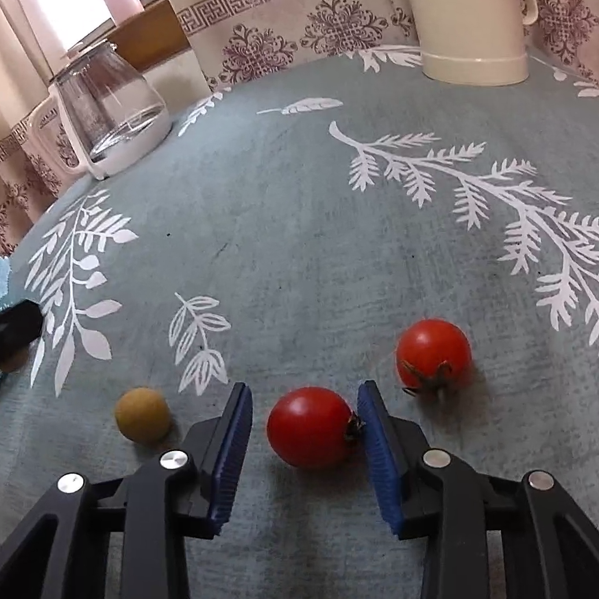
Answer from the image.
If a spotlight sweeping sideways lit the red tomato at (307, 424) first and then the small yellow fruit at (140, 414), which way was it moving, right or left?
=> Left.
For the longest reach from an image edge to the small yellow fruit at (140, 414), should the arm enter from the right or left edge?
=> Right.
